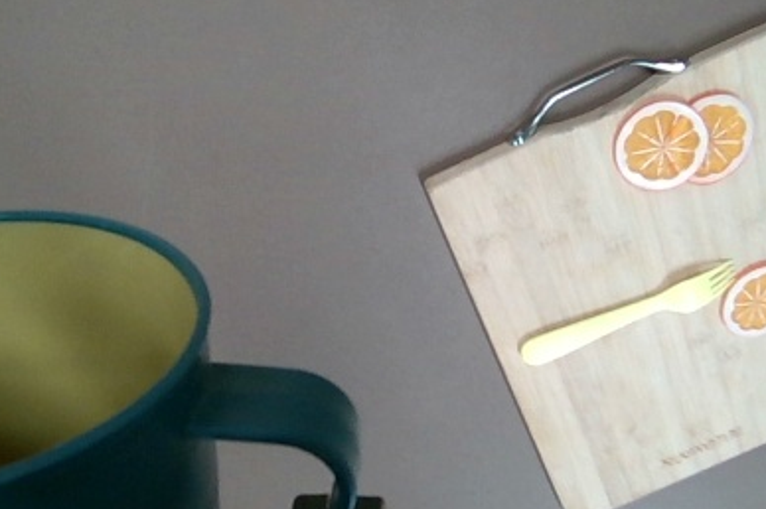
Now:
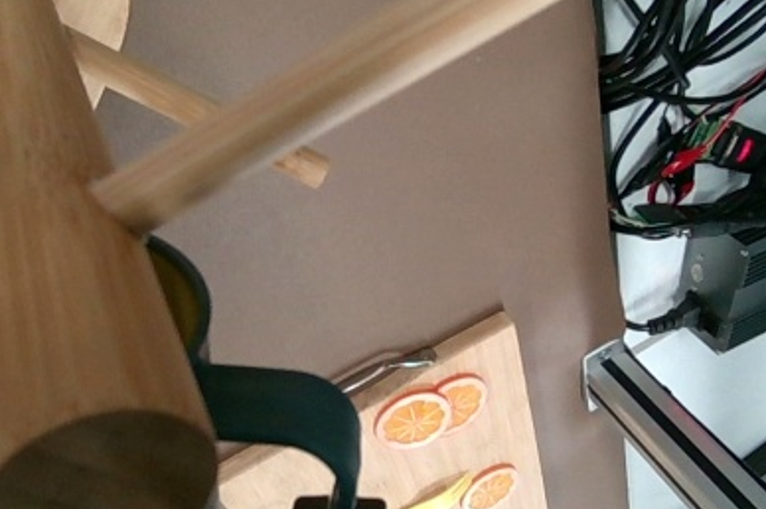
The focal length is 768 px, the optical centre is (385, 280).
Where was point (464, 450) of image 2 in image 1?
[725, 222]
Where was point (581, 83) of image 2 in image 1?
out of view
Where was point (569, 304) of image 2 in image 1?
out of view
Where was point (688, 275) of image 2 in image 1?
out of view
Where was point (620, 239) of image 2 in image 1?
out of view
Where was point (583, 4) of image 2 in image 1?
out of view
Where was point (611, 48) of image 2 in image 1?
out of view
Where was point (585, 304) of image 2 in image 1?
out of view
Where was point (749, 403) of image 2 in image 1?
out of view
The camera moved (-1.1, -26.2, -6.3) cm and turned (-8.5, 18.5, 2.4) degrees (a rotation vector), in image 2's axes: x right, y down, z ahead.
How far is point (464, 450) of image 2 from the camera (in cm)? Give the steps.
Match in image 1: (725, 222)
Lens distortion: small
Without the rotation = (725, 222) rotated by (8.5, -18.5, -2.4) degrees = (456, 106)
Disparity in y = 106 − 450 = -344 px
Pixels from centre = 106 − 280 = -174 px
Depth = (focal length × move down − pixels from centre × move ahead) / disparity = (768 × (-26.2) − (-174) × (-6.3)) / (-344) = (-20121.6 − 1096.2) / (-344) = -21217.8 / (-344) = 61.7 cm
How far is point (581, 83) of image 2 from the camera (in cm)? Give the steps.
Match in image 1: out of view, so can't triangulate
Depth ≈ 46.5 cm
